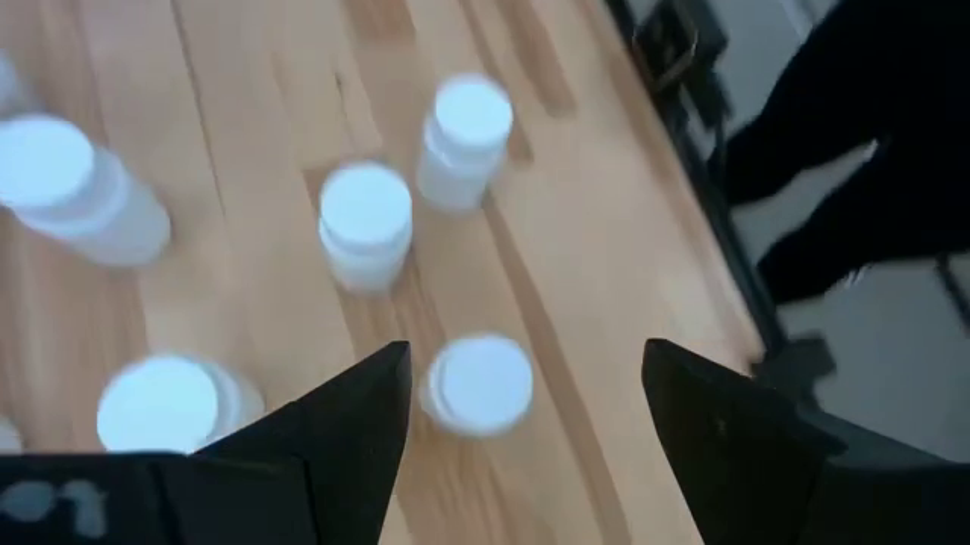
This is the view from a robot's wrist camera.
Check whether the end effector's approach axis comes within 1 inch of the small white pill bottle at (366, 226).
No.

The cap at (159, 398): how do the jaws need to move on all three axes to get there (inches)?
Left: 4.7 inches, down: 1.4 inches, forward: 1.6 inches.

How far must the end effector move forward until its tips are level with the small white pill bottle at (366, 226) (inches)?
3.6 inches.

